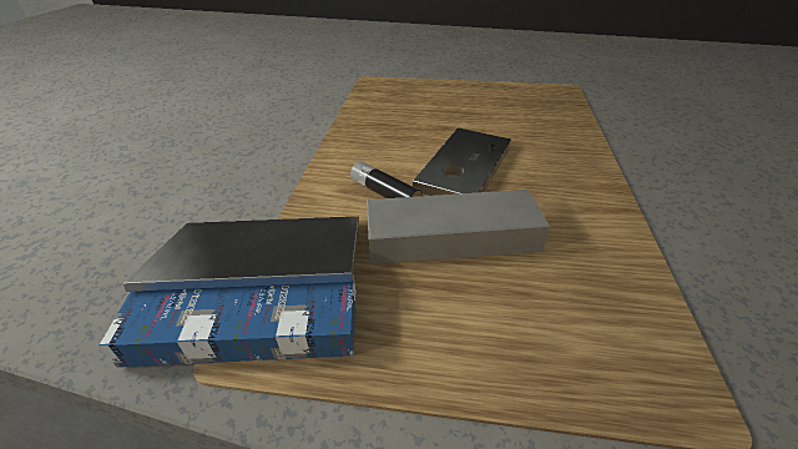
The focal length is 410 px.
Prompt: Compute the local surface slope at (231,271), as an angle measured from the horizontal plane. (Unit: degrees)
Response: 16

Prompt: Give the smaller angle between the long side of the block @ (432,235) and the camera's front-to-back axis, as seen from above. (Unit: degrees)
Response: 86

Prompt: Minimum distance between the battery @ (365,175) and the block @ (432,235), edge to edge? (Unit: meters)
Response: 0.009

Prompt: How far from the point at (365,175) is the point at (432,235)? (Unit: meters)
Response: 0.098

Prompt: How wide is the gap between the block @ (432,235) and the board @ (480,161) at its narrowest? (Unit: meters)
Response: 0.012

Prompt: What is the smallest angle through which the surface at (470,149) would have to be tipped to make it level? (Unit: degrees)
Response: 2

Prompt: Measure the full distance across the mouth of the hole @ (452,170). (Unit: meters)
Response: 0.019

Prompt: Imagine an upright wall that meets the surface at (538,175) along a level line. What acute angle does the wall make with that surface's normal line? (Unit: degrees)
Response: 0

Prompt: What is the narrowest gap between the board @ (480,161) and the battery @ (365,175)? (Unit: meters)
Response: 0.009

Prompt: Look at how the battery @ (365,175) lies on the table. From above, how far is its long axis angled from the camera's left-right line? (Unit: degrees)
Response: 42

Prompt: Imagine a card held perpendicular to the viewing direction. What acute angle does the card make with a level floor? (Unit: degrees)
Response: 50

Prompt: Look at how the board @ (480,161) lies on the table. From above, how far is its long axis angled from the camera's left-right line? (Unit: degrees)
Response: 63

